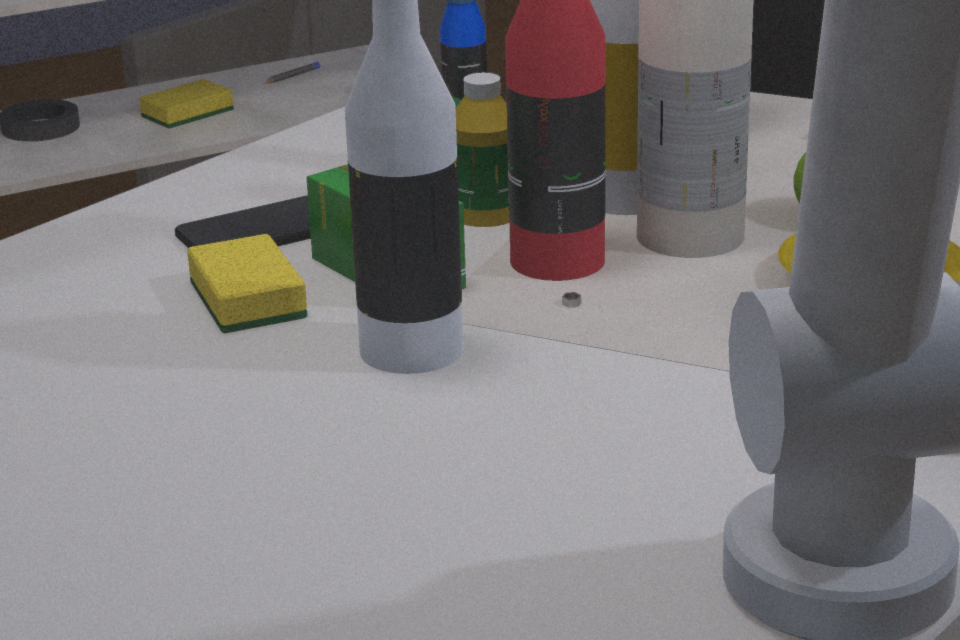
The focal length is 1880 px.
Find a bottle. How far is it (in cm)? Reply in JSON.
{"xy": [483, 152], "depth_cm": 153.8}
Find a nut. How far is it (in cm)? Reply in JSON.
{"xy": [571, 299], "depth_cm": 141.9}
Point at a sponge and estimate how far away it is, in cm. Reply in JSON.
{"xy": [247, 283], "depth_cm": 140.6}
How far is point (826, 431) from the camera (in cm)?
97.9
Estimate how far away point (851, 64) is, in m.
0.884
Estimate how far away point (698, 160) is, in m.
1.462
